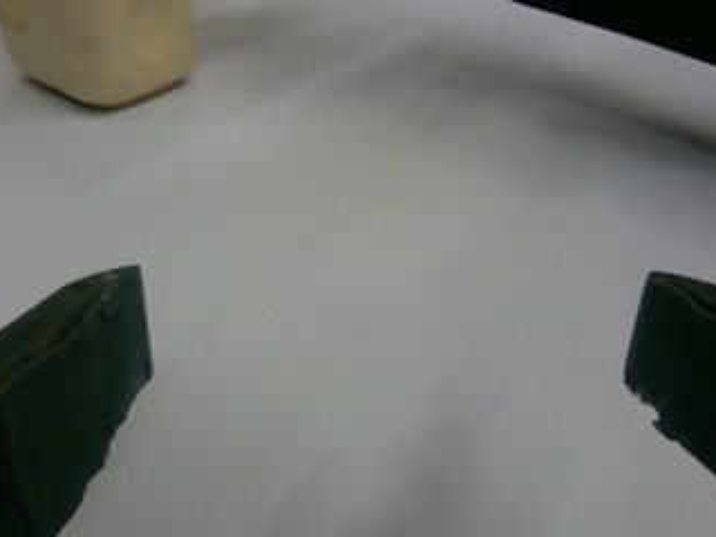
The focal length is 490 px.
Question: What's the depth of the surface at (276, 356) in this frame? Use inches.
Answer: 7

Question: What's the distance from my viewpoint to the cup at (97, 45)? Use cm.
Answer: 23

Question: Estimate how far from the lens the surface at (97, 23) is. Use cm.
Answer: 23

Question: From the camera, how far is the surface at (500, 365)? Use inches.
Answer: 7

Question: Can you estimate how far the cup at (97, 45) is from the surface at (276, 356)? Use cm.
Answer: 18

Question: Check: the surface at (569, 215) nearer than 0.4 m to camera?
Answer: Yes.

